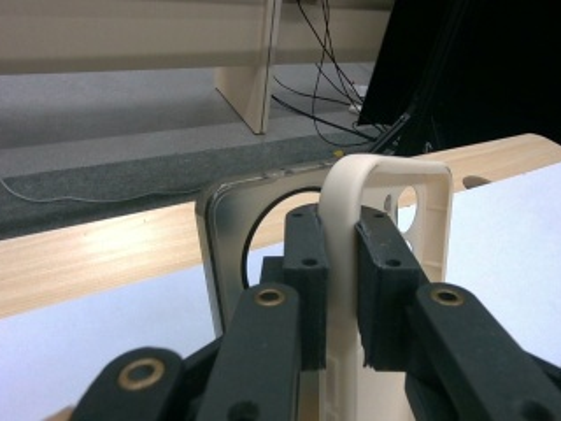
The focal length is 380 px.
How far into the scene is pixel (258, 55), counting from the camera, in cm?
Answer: 153.7 cm
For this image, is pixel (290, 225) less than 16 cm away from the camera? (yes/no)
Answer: Yes
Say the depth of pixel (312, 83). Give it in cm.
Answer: 228.8 cm
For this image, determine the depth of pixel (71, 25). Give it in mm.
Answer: 1237 mm
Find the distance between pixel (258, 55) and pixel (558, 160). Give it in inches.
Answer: 49.0 in
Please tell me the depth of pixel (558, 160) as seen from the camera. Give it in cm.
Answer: 53.8 cm
